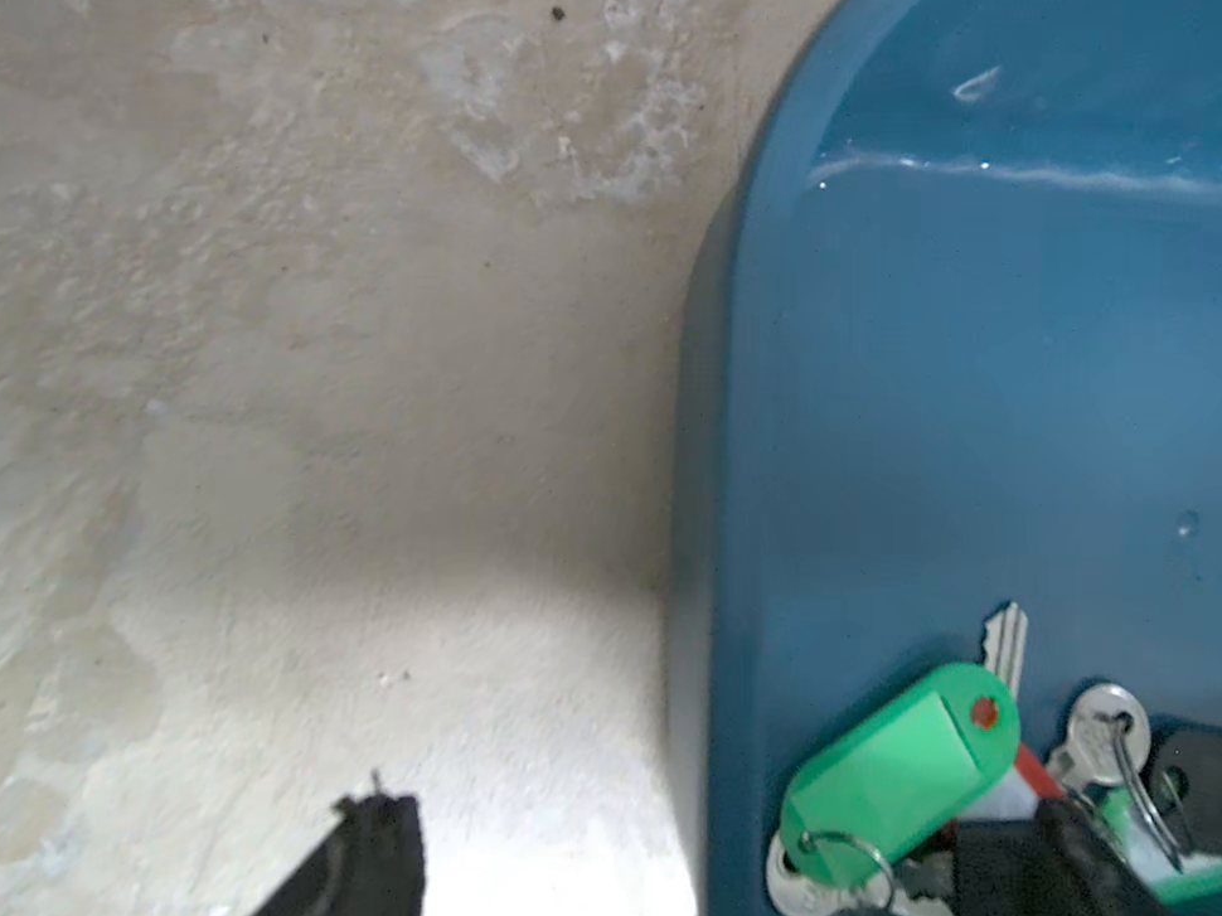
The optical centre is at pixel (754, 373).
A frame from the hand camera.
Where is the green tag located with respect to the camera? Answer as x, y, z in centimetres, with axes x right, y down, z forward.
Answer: (3.1, 6.7, 15.0)
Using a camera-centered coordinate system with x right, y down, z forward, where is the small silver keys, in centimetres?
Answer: (7.4, 7.0, 16.5)
